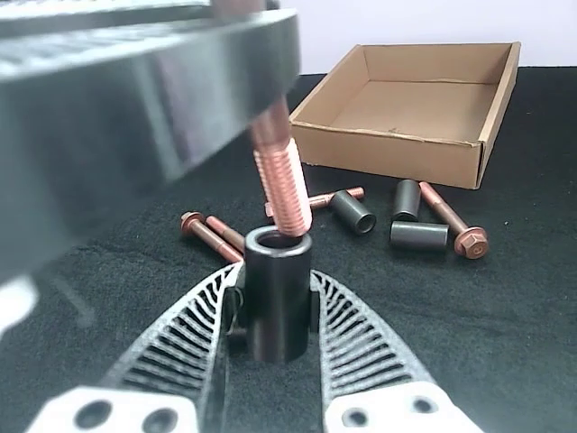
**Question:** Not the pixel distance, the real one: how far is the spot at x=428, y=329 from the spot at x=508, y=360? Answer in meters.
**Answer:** Roughly 0.042 m.

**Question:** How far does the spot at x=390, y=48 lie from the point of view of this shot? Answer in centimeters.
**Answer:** Roughly 43.4 cm.

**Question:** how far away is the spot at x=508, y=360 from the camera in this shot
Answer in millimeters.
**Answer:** Roughly 211 mm.

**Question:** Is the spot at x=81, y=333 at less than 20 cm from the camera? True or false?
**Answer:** False.

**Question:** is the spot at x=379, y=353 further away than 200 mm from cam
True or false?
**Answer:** False.

